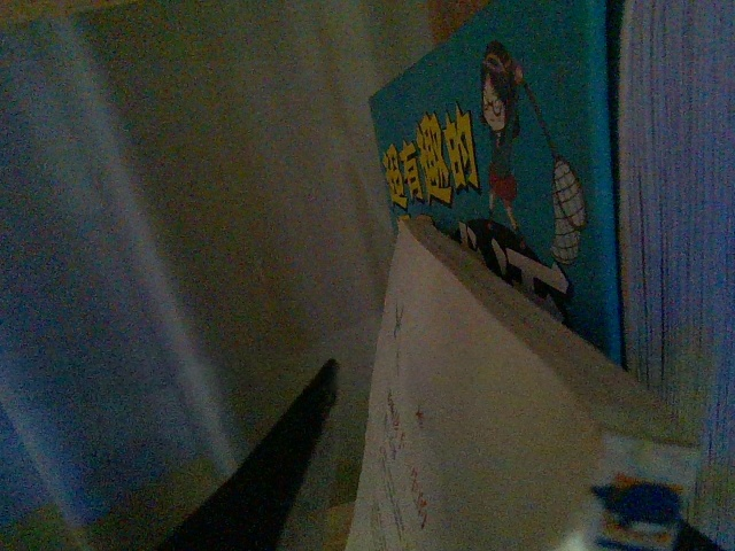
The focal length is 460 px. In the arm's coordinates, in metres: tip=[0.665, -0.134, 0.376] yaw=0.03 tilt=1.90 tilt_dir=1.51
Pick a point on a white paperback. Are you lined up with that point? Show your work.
White paperback: at (482, 425)
Going straight down, the gripper lands at: (419, 426)
Gap right in the picture ≈ 0.010 m
Gap up in the picture ≈ -0.027 m
Picture right, in the arm's axes = (cos(yaw), sin(yaw)) = (cos(0.03), sin(0.03)) = (1.000, 0.030)
Picture up, in the arm's axes = (-sin(yaw), cos(yaw)) = (-0.030, 1.000)
Move = gap right · picture right + gap up · picture up = 0.010 · (1.000, 0.030) + (-0.027) · (-0.030, 1.000) = (0.011, -0.027) m
New position = tip + move = (0.665, -0.134) + (0.011, -0.027) = (0.676, -0.161) m
Distance to move = √(0.011² + (-0.027)²) = 0.029 m
Lined up (within 0.02 m)? 0.029 ≥ 0.02, so no
